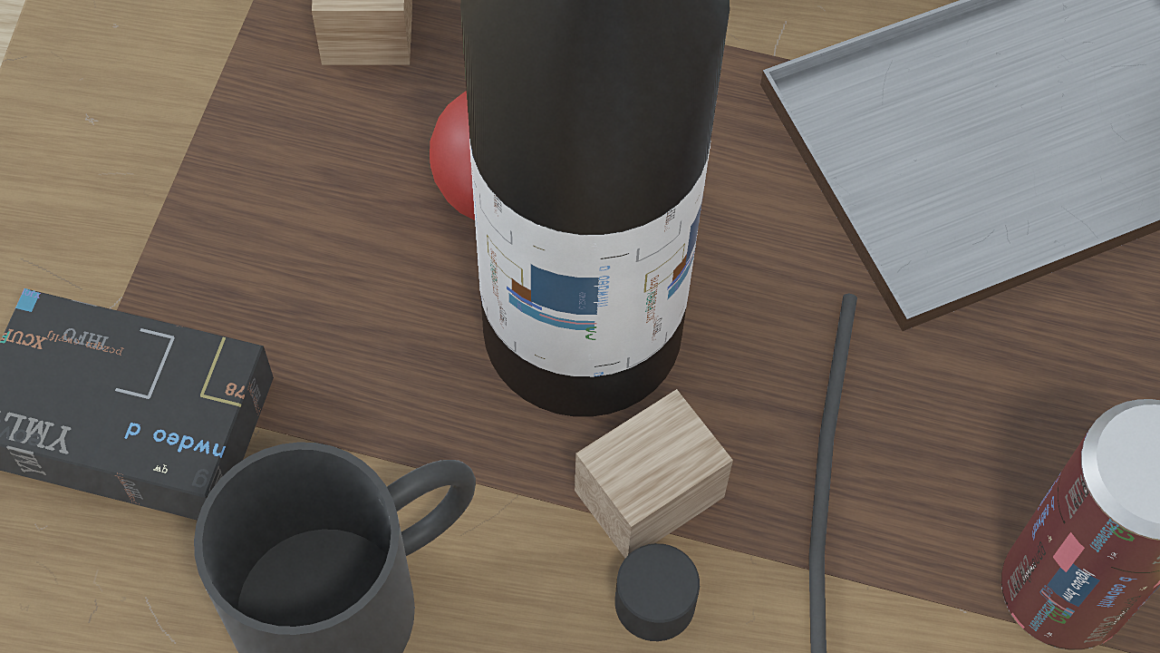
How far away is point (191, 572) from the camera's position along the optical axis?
0.739 metres

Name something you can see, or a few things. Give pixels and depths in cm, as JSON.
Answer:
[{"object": "block", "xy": [652, 473], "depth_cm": 71.8}, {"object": "can", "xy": [1092, 536], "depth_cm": 63.5}]

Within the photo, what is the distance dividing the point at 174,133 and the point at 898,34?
346mm

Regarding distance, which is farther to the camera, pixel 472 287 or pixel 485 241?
pixel 472 287

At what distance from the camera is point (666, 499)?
0.713 m

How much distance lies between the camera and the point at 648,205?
62.6 cm

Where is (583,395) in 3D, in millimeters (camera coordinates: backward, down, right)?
(-754, 29, 1)

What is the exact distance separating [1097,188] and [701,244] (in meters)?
0.185

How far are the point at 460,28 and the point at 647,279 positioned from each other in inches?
9.52

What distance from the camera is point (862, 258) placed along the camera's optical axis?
31.85 inches

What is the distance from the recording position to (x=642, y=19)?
55.2cm

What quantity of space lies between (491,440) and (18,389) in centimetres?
19.6

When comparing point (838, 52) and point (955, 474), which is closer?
point (955, 474)

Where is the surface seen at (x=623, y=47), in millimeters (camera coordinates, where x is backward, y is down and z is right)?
(-555, -86, 13)

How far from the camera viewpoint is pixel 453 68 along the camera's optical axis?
855 mm

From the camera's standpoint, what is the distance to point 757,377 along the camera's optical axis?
783mm

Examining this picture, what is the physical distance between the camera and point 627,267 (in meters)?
0.660

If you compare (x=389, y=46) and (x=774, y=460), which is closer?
(x=774, y=460)
